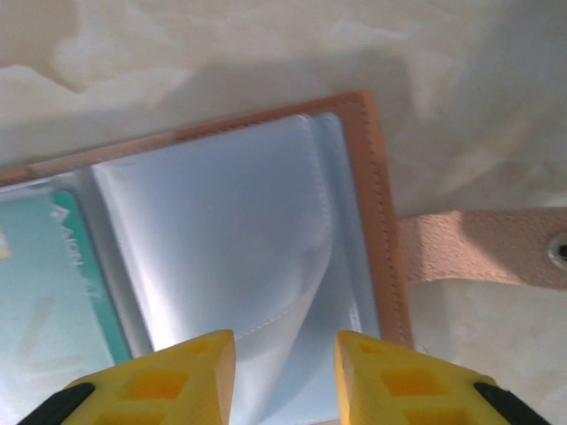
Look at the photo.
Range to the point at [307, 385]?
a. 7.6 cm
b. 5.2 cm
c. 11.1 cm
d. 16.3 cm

c.

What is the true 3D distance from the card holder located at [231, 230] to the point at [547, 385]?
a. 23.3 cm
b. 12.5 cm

b.

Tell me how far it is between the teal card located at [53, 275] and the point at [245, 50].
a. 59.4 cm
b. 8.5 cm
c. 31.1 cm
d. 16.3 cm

b.

